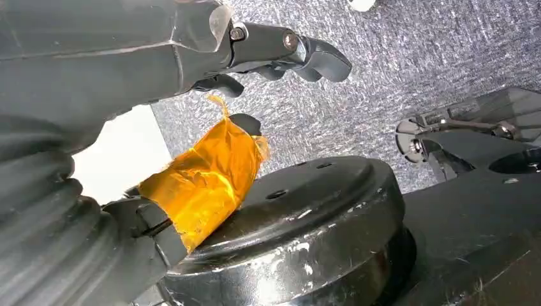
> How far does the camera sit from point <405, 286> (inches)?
It's roughly 3.0in from the lens.
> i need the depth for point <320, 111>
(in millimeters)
Roughly 400mm from the viewpoint.
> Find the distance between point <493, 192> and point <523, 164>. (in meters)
Close to 0.039m.
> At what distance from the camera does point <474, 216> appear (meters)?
0.096m, roughly.
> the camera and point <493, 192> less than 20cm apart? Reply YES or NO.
YES.
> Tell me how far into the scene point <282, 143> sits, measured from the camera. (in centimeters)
Somewhere near 47.2cm.
